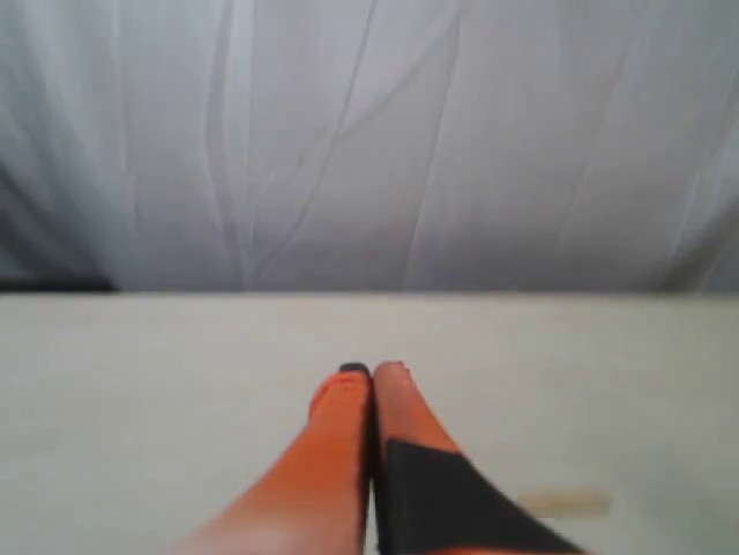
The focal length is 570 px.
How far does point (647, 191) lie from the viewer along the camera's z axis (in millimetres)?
895

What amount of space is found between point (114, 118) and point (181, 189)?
0.379ft

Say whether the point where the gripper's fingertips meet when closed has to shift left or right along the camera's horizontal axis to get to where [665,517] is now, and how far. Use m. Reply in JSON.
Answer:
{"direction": "right", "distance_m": 0.263}

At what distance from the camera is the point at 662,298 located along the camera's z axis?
0.906m

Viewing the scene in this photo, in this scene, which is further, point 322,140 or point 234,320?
point 322,140

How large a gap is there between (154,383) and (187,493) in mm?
131

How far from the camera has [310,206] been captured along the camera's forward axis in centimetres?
79.7

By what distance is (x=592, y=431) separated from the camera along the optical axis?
0.595 m

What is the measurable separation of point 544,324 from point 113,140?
60.3cm

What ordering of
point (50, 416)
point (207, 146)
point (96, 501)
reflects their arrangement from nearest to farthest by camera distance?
point (96, 501) → point (50, 416) → point (207, 146)

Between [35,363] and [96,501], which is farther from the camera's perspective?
[35,363]

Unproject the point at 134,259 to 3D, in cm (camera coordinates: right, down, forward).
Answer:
(-32.6, 1.1, 80.1)

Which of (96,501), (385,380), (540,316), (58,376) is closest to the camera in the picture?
(385,380)

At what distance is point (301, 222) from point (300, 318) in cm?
17.7

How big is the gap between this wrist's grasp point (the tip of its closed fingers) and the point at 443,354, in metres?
0.561

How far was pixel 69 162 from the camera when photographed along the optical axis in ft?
2.366

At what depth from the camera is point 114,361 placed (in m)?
0.560

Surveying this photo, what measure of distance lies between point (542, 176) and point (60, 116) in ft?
2.117

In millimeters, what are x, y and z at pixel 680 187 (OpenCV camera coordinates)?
(493, -101, 903)

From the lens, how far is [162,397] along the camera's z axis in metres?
0.530

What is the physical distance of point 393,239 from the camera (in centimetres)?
85.1

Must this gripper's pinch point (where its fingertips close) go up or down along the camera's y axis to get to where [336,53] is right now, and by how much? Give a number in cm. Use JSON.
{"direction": "up", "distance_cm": 27.3}

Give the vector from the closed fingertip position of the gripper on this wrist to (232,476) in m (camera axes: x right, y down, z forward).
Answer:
(-0.111, 0.152, 0.347)

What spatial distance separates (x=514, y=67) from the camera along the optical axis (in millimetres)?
746

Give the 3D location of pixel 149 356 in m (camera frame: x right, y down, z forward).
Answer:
(-0.218, 0.105, 0.574)

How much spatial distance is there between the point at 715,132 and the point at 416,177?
0.460 meters

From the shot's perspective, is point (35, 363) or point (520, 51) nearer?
point (35, 363)
